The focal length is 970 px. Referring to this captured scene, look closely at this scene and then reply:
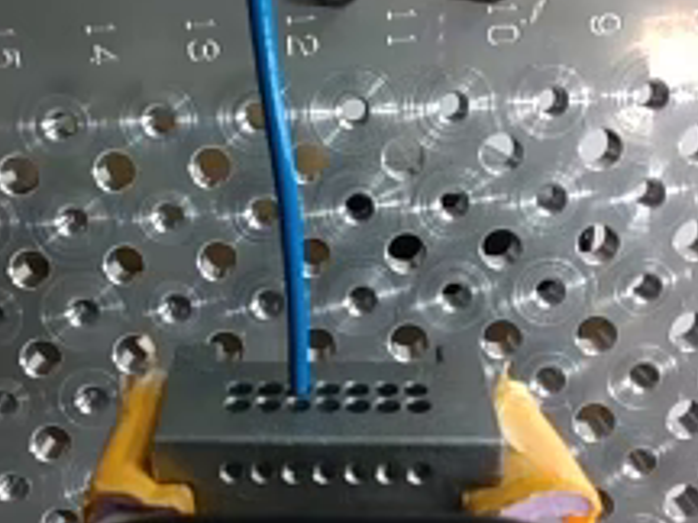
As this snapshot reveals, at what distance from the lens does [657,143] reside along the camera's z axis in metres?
0.202

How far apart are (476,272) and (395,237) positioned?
19 mm

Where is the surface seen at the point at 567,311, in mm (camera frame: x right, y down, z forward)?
(47, 11, 210)

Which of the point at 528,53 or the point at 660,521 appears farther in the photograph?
the point at 660,521

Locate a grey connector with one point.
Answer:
(327, 418)

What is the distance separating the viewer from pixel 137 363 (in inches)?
8.37

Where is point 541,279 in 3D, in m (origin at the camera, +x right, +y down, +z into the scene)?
(0.041, 0.004, 0.208)

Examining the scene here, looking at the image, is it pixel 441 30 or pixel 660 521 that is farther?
pixel 660 521

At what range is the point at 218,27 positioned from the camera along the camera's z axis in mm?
194

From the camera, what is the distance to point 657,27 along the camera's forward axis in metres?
0.197

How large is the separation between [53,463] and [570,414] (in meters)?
0.115

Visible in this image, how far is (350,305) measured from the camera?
0.210 metres

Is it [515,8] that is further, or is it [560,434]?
[560,434]

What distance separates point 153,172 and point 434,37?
6.4 cm

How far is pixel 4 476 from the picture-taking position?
0.216m

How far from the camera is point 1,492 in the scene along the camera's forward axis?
21.8 cm

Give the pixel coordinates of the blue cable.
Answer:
(273,133)

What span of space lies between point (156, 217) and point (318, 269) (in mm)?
36

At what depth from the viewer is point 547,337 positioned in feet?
0.693
